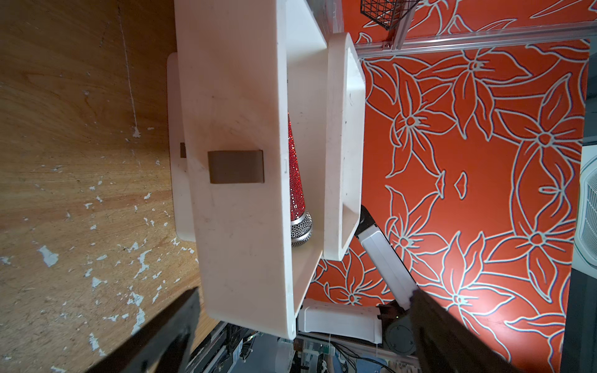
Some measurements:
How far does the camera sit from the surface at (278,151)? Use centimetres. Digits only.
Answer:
13.6
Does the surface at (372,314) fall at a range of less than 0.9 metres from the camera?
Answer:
yes
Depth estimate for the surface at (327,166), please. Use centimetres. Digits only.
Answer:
24.1
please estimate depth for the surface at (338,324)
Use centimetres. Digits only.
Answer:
49.1
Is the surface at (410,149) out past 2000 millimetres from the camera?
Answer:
no
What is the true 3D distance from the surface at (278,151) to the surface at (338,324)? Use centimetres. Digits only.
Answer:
49.8
